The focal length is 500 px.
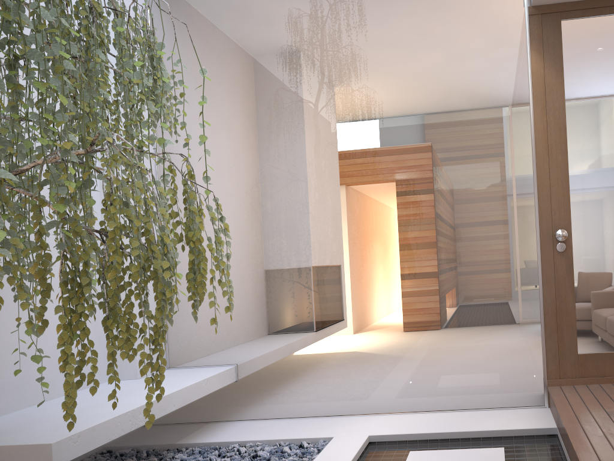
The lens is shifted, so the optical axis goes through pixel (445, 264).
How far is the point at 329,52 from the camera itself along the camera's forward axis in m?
3.38

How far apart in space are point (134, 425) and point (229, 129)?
1968 mm

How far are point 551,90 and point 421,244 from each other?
50.7 inches

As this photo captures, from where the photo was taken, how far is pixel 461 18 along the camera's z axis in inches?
130

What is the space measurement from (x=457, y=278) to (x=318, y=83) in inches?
64.0

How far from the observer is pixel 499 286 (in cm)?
330

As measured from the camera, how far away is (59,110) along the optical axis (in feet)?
4.04

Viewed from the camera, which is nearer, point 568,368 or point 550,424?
point 550,424

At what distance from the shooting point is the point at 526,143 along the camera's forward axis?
3.28 m

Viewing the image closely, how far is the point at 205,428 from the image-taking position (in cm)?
336

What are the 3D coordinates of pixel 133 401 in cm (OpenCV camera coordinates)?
(-162, 71, 261)

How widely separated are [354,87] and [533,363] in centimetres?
220

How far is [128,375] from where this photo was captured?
322 cm

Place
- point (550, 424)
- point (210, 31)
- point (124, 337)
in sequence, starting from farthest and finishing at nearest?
point (210, 31), point (550, 424), point (124, 337)

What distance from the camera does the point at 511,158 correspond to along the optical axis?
329 cm

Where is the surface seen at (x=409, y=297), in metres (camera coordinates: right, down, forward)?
(-0.26, 0.22, 3.35)

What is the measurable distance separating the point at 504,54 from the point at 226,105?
6.23ft

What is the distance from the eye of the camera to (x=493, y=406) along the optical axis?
331 centimetres

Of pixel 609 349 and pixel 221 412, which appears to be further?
pixel 221 412

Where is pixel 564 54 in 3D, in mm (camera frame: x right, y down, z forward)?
(720, -1352, 3253)

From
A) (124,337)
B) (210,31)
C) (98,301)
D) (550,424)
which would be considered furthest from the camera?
(210,31)

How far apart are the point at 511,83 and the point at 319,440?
252cm
